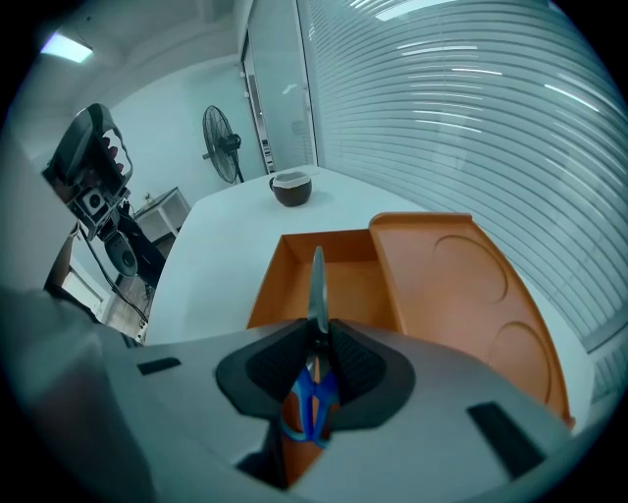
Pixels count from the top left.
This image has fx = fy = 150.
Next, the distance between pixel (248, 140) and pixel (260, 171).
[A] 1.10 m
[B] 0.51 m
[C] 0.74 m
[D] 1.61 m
[B]
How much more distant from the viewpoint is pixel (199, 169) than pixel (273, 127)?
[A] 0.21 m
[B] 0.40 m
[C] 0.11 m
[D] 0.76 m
[D]
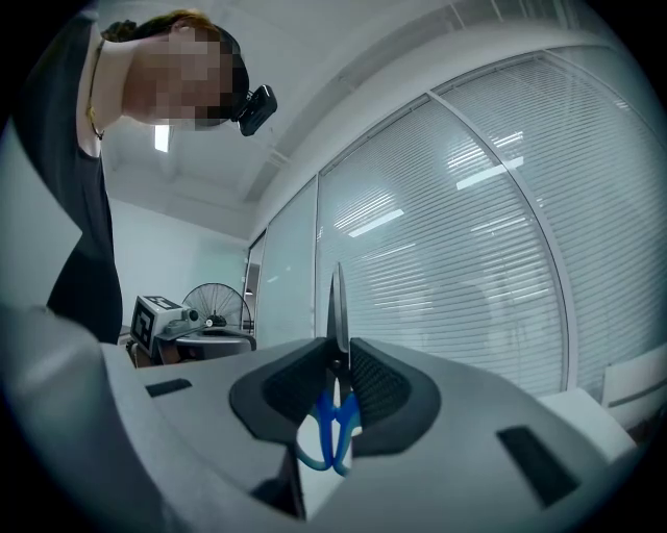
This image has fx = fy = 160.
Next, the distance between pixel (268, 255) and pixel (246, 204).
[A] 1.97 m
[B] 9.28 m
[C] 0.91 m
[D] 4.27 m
[A]
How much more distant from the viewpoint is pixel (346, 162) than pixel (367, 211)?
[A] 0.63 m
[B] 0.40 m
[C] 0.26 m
[C]
